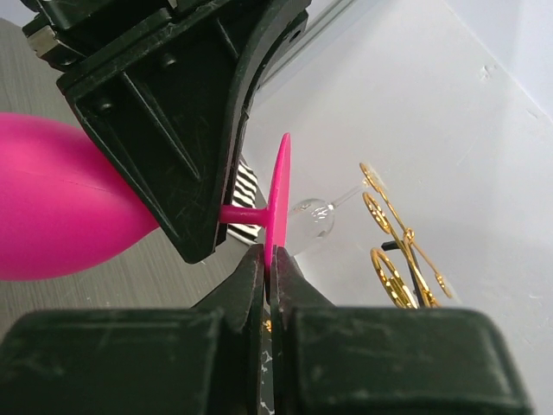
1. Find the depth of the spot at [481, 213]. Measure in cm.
66.2 centimeters, roughly.
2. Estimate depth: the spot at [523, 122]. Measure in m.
That's 0.640 meters.
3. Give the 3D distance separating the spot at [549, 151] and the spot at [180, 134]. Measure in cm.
Best guess: 73.2 centimeters.
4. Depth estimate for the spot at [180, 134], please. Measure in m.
Around 0.135 meters.
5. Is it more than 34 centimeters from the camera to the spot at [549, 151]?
Yes
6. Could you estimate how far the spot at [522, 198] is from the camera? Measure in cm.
It's roughly 63.1 centimeters from the lens.
